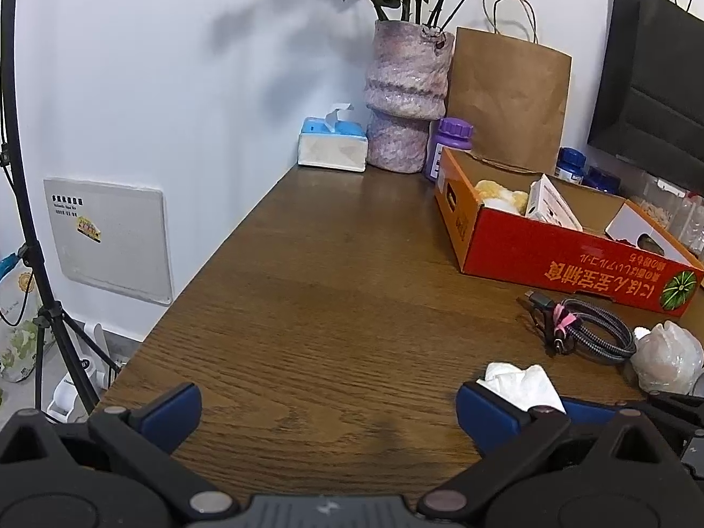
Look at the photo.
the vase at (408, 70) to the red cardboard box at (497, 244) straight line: 13.0 in
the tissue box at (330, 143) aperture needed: 4.0 in
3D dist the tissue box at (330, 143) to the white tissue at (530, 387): 18.1 in
